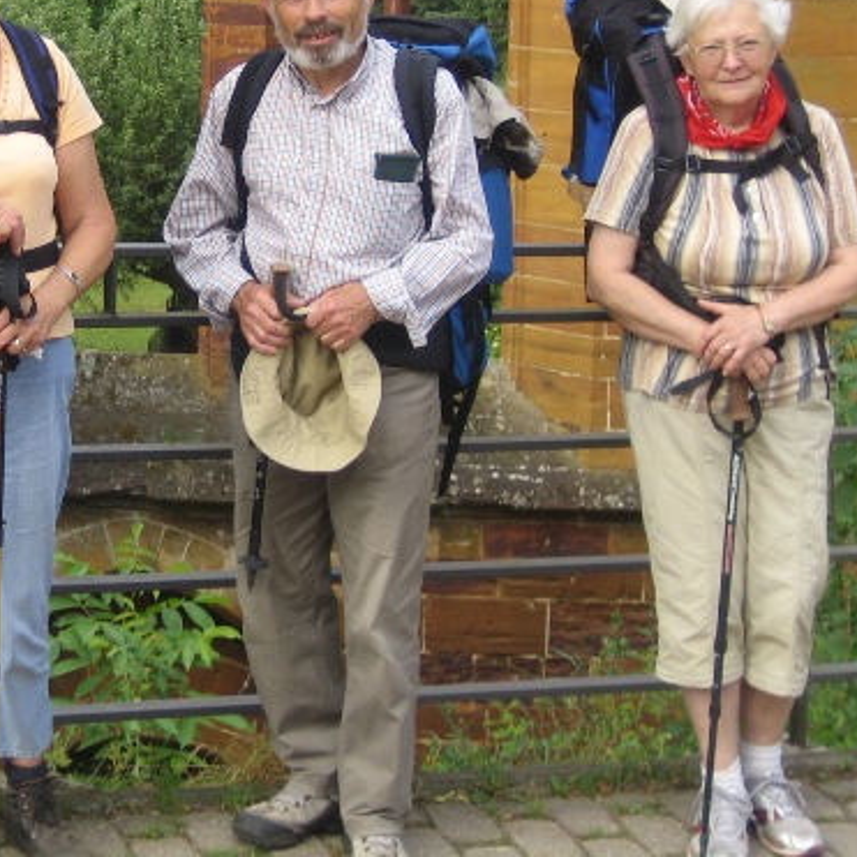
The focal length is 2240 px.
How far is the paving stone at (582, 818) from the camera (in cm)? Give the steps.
Edges: (555, 819), (614, 817)
True size ≈ 11.9 cm
Size in pixels = √((614 - 555)² + (819 - 817)²) = 59 px
Distance from the camera = focal length · true size / size in pixels = 2240 · 11.9 / 59 = 451.8 cm
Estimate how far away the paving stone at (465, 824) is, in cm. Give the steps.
Edges: (427, 807), (504, 838)
True size ≈ 16.7 cm
Size in pixels = √((504 - 427)² + (838 - 807)²) = 83 px
Distance from the camera = focal length · true size / size in pixels = 2240 · 16.7 / 83 = 450.7 cm
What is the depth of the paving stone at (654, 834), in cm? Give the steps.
Edges: (627, 832), (688, 832)
True size ≈ 12.1 cm
Size in pixels = 688 - 627 = 61 px
Distance from the camera = focal length · true size / size in pixels = 2240 · 12.1 / 61 = 444.3 cm
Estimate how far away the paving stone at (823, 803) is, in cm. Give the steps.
Edges: (807, 781), (827, 821)
True size ≈ 9.2 cm
Size in pixels = √((827 - 807)² + (821 - 781)²) = 45 px
Distance from the camera = focal length · true size / size in pixels = 2240 · 9.2 / 45 = 458.0 cm
